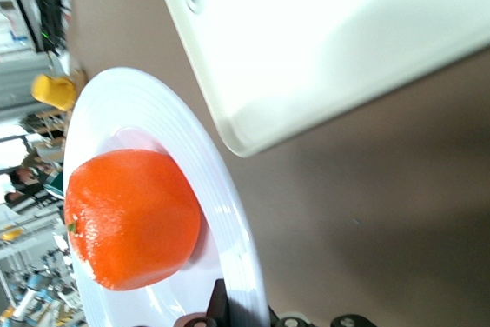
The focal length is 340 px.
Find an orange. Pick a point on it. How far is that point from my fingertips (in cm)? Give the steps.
Where the fingertips would meet: at (239, 296), depth ≈ 16.4 cm
Orange: at (133, 208), depth ≈ 15.7 cm
Ahead = object depth − fingertip depth = 15.7 − 16.4 = -0.7 cm
Right of the fingertips ≈ -5.0 cm
Down from the fingertips ≈ -4.4 cm
Total distance = √(ahead² + right² + down²) = √((-0.7)² + (-5.0)² + (-4.4)²) = 6.7 cm
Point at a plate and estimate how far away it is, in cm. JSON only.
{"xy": [125, 110], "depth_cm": 17.5}
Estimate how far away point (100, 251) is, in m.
0.156
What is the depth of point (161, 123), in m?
0.150
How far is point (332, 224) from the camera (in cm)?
29.8
